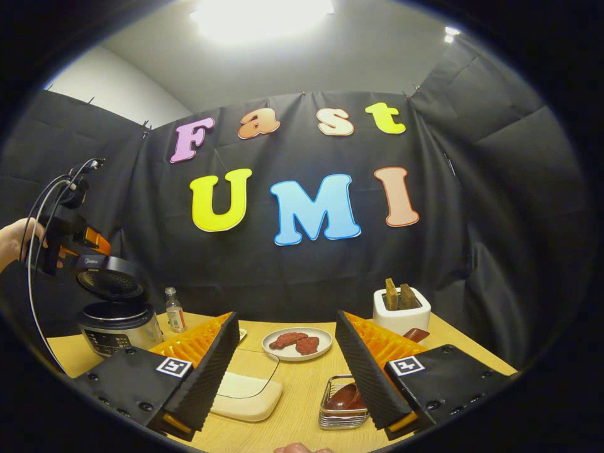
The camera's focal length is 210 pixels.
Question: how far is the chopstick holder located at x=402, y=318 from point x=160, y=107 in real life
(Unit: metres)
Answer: They're about 2.382 m apart.

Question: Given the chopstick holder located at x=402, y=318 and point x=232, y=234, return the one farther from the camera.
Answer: point x=232, y=234

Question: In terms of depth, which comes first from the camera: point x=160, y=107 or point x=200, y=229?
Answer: Point x=200, y=229 is nearer.

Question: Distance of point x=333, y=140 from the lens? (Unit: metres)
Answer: Roughly 0.894 m from the viewpoint.

